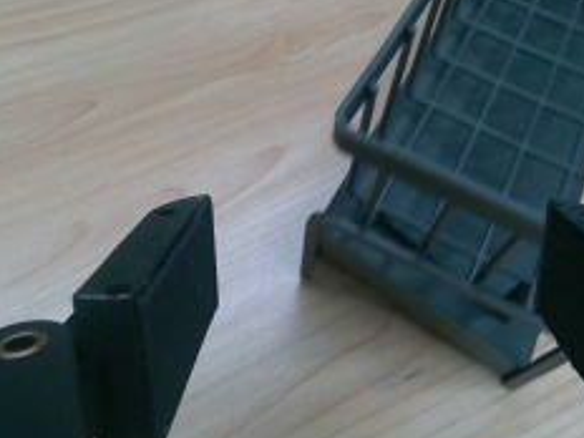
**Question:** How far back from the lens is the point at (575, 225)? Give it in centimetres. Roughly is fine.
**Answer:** about 9 centimetres

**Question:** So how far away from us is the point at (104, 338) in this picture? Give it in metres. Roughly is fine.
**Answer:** about 0.07 metres

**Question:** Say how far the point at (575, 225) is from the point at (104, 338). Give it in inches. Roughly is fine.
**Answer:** about 3 inches

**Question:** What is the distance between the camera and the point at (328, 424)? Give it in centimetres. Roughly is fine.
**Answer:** about 20 centimetres

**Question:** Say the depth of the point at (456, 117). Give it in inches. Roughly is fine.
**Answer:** about 9 inches

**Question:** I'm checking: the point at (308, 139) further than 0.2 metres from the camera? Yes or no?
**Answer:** yes

